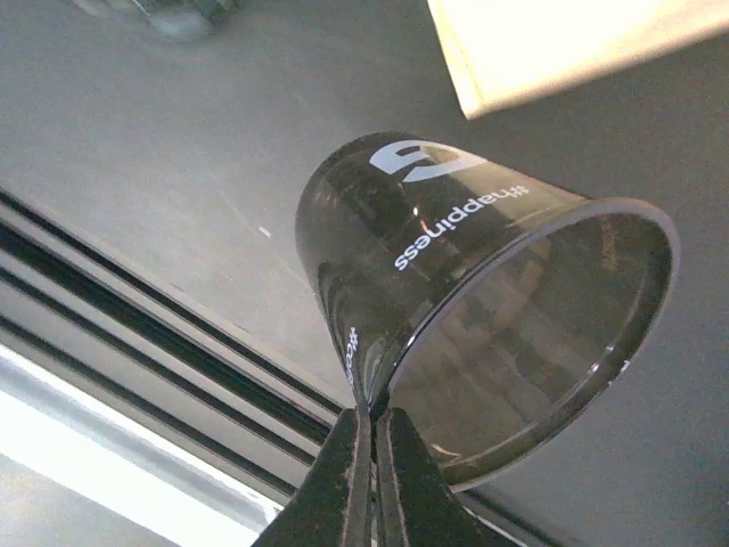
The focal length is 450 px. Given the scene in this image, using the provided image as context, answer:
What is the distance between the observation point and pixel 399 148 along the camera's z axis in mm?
136

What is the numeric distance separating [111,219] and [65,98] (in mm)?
75

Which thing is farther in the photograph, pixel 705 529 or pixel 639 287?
pixel 705 529

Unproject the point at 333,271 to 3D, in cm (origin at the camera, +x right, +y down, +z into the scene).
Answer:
(-0.7, -0.1, 11.9)

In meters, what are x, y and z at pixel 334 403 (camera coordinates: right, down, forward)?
(-0.018, 0.092, 0.318)

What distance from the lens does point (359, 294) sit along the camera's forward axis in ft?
0.340

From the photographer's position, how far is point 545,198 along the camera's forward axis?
0.300 feet

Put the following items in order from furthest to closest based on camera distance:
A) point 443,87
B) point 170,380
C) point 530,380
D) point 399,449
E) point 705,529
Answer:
point 705,529
point 170,380
point 443,87
point 530,380
point 399,449

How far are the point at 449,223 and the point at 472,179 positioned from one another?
0.73 inches

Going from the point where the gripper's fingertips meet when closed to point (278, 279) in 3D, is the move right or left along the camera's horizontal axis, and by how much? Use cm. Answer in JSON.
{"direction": "left", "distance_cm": 5.7}

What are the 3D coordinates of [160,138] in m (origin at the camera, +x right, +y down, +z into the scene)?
(-0.123, -0.084, 0.272)

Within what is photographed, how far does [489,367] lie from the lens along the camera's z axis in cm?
16.1

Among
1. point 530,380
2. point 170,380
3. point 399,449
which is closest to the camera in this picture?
point 399,449

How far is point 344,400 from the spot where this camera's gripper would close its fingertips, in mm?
229

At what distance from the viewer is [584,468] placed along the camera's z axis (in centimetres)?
34.0

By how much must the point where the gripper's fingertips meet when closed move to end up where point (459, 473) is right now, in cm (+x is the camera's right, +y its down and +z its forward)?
(2.7, 2.6, 3.7)

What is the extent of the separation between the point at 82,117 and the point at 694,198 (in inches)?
15.68

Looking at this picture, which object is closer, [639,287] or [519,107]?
[639,287]

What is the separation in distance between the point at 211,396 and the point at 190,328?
5.0cm

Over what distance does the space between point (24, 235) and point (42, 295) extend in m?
0.040

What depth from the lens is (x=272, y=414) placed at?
0.318 meters

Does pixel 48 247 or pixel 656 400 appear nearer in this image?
pixel 48 247

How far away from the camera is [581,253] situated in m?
0.140

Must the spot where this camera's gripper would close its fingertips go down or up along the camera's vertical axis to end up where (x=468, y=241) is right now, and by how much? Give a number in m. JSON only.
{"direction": "up", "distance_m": 0.040}

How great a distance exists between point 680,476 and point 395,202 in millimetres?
382

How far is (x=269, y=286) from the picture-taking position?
29.6 centimetres

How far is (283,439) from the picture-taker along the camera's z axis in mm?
322
